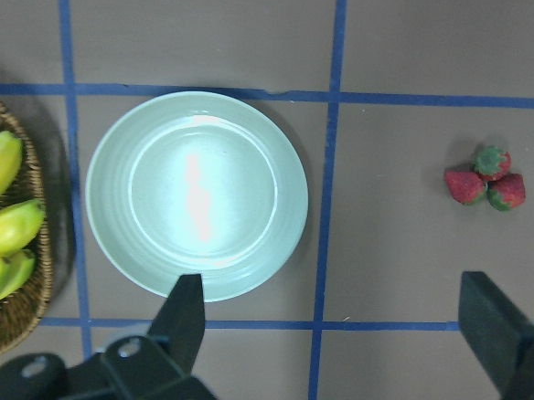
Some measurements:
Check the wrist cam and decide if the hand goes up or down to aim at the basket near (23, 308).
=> down
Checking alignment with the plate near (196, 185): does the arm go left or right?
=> left
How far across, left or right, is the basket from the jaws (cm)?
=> left by 27.9 cm
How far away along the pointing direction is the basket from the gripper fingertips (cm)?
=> 21.7 cm
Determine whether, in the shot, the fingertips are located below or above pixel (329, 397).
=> above
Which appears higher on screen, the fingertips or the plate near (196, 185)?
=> the plate near (196, 185)
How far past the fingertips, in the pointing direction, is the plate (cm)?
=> 24.1 cm
